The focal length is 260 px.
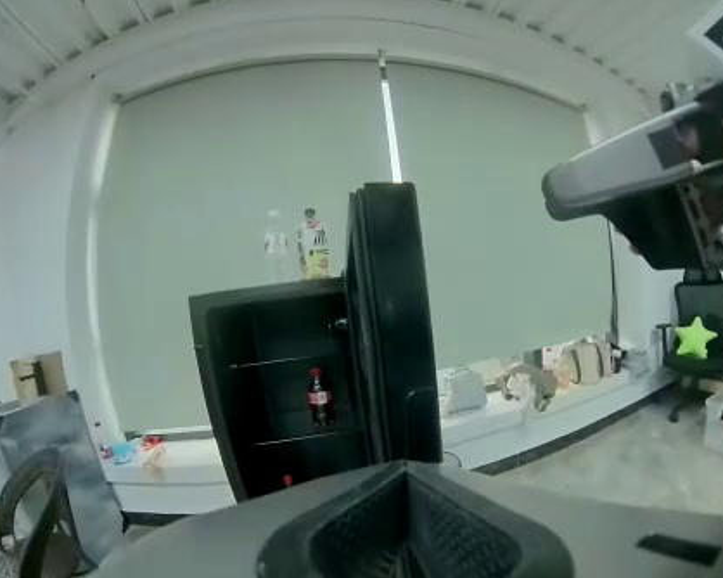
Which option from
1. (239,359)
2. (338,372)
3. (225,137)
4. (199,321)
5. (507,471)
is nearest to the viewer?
(199,321)

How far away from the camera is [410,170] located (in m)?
1.409

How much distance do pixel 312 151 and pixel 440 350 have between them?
126.9 centimetres

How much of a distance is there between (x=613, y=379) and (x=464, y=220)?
4.849 feet

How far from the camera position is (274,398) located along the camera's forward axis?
73.7 cm

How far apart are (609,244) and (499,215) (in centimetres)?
110.0

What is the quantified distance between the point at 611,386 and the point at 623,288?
32.74 inches

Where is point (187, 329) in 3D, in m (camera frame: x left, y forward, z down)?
(0.891, 1.230, 0.179)

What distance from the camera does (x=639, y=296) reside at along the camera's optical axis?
1.353 meters

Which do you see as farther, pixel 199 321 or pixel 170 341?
pixel 170 341

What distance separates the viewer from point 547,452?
112.0 cm

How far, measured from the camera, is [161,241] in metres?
1.257

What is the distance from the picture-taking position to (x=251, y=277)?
4.206 feet

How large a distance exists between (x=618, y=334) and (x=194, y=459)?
297.5 cm

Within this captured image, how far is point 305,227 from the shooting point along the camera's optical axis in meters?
0.719

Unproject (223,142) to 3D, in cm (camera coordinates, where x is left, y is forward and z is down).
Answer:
(76.0, 133.2, -81.5)

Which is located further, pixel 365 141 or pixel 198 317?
pixel 365 141

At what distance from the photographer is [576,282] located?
57.85 inches

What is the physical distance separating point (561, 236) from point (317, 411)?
1.819 m

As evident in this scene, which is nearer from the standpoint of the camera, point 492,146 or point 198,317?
point 198,317

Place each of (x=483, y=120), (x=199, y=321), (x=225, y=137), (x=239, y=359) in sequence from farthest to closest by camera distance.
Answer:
(x=483, y=120) > (x=225, y=137) > (x=239, y=359) > (x=199, y=321)

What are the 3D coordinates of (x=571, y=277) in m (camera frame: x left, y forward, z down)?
(-1.416, 1.466, -0.126)

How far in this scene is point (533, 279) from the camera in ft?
4.692
